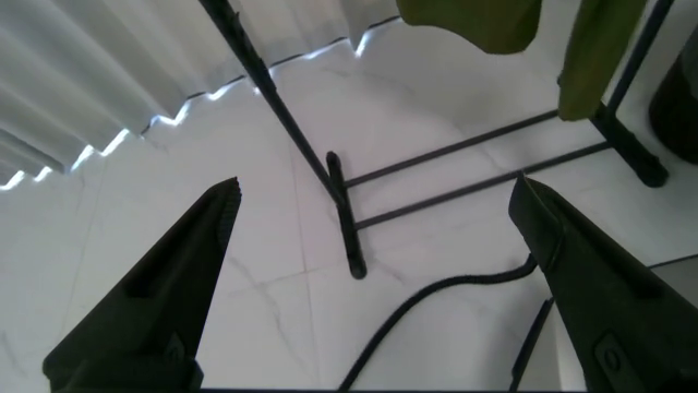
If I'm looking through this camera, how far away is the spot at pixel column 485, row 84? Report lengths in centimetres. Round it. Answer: 109 centimetres
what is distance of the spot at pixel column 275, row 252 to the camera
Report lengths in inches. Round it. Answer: 40 inches
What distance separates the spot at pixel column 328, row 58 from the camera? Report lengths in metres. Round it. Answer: 1.36 metres
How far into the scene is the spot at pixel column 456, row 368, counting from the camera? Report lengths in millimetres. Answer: 744 millimetres
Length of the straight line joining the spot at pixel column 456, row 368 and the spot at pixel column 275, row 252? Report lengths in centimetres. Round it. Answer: 55 centimetres
